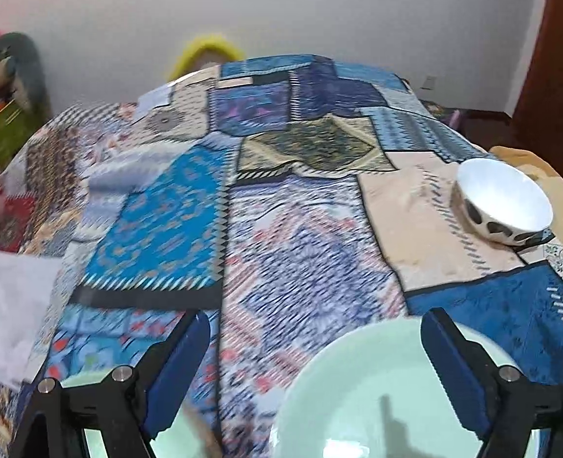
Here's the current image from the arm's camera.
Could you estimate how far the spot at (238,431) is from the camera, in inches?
Approx. 7.4 in.
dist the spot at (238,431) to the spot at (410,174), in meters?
Approx. 0.355 m.
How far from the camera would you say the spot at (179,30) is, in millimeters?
Approx. 1126 mm.
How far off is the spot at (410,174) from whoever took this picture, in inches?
Approx. 14.5 in.
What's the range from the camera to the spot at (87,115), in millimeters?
Approx. 695 mm.
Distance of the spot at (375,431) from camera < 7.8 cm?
Nope.
